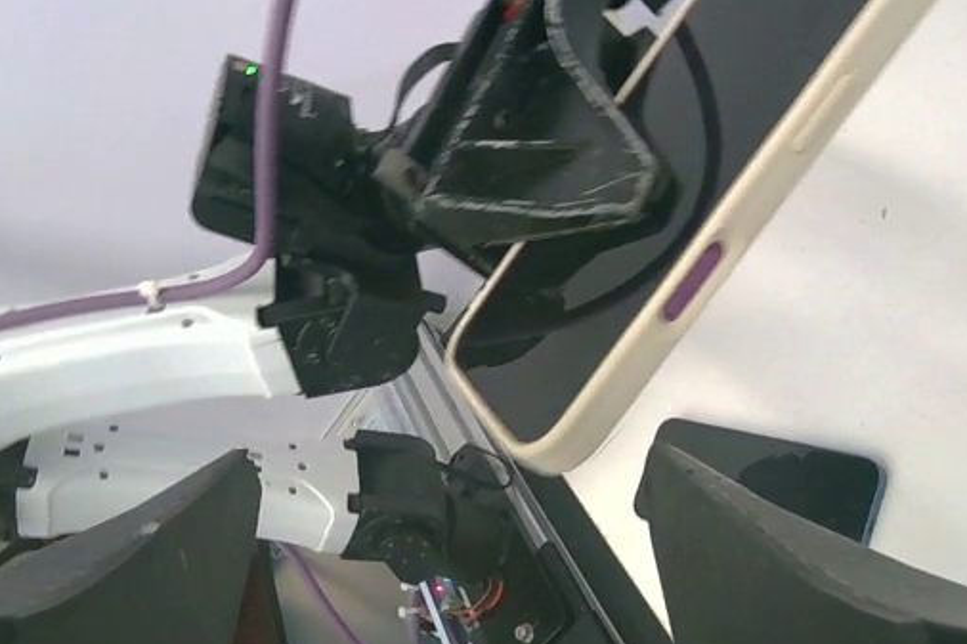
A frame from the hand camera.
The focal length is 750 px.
the cream phone case located at 828,117 distance (gripper tips) - 99 mm
